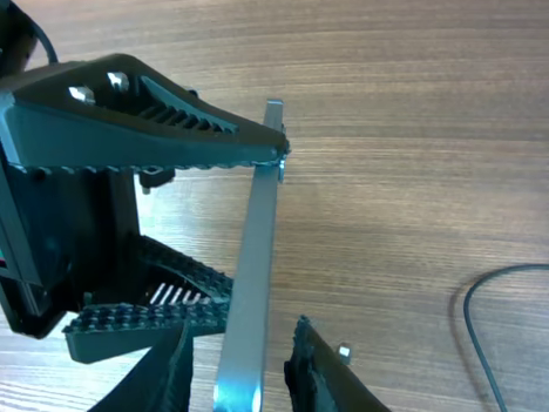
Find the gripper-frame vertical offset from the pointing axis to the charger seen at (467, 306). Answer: Down by 151mm.
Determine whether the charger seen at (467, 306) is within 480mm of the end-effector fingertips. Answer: Yes.
